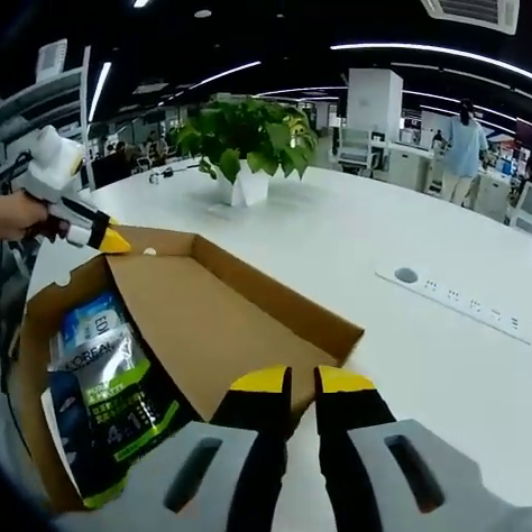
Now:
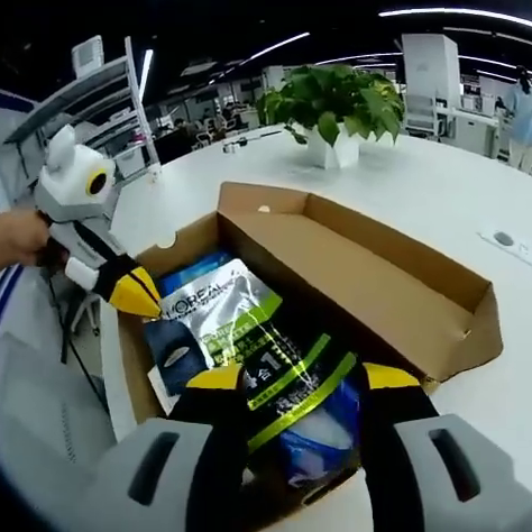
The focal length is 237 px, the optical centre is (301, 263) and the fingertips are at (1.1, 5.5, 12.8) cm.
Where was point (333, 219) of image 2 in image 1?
[214, 262]
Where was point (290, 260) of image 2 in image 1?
[141, 316]
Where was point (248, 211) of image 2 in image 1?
[133, 254]
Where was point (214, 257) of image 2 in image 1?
[105, 297]
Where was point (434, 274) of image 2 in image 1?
[306, 323]
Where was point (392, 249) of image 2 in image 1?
[265, 297]
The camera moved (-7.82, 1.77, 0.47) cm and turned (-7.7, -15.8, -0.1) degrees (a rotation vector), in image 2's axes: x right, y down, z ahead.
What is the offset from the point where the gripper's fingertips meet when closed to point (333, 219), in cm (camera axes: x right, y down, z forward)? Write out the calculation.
Match in image 1: (214, 262)
Lens distortion: too large to triangulate
Depth ≈ 33.5 cm
Right of the camera = (x - centre x) × depth / focal length = (333 - 301) × 33.5 / 237 = 4.5 cm
Down from the camera = (y - centre y) × depth / focal length = (219 - 263) × 33.5 / 237 = -6.2 cm
Offset = (right, down, depth) - fingertips = (4.5, -6.2, 33.5) - (1.1, 5.5, 12.8) = (3.4, -11.7, 20.7) cm
Is that point where the fingertips would close? no
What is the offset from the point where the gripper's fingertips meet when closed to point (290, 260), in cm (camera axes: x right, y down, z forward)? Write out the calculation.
Match in image 1: (141, 316)
Lens distortion: too large to triangulate
Depth ≈ 19.4 cm
Right of the camera = (x - centre x) × depth / focal length = (290 - 301) × 19.4 / 237 = -0.9 cm
Down from the camera = (y - centre y) × depth / focal length = (260 - 263) × 19.4 / 237 = -0.2 cm
Offset = (right, down, depth) - fingertips = (-0.9, -0.2, 19.4) - (1.1, 5.5, 12.8) = (-2.0, -5.7, 6.6) cm
Is that point where the fingertips would close? no
